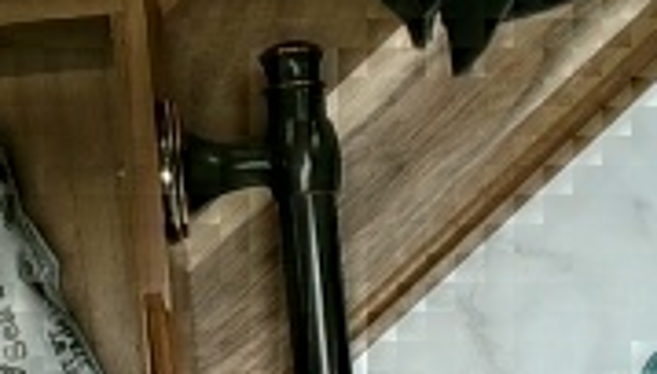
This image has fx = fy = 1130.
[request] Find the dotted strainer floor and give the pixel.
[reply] no dotted strainer floor in view
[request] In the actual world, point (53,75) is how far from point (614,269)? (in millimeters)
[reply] about 252 mm
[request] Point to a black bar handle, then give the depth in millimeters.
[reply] (317,364), 405 mm
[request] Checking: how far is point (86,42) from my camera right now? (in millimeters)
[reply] about 416 mm
